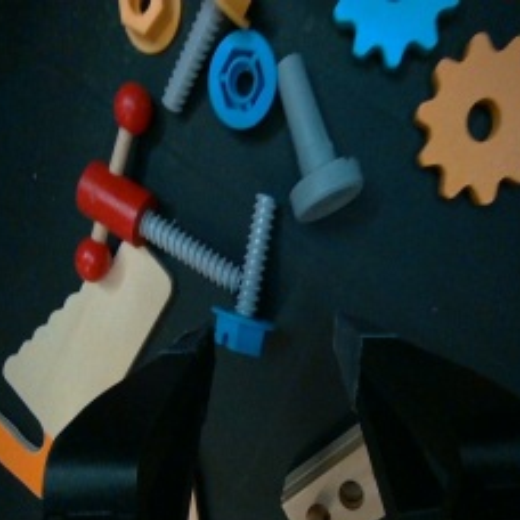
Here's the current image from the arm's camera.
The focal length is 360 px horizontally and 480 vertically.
the blue washer located at <245, 71> - width: 1.3 inches.
point-to-point distance the orange nut located at <151, 26>–the blue washer located at <245, 71>: 2.0 inches.
